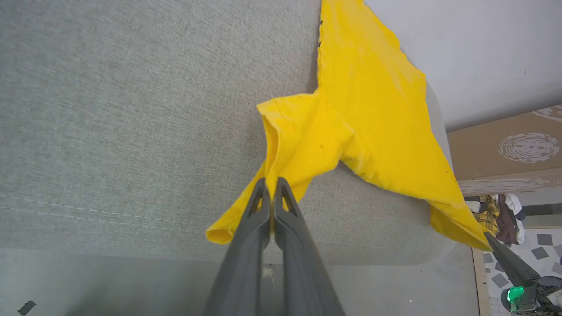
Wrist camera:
1. the garment at (373,110) or the spot at (181,114) nearer to camera
Reply in plain English.
The spot at (181,114) is nearer.
2. Looking at this photo, would you say the spot at (509,131) is nearer to the camera than the spot at (506,203)? (Y/N)
Y.
3. is the spot at (120,145) closer than 93 millimetres to the camera
(Y/N)
N.
4. From where this photo was taken, how far away is the spot at (380,103)? Reply in plain English.
296 millimetres from the camera.
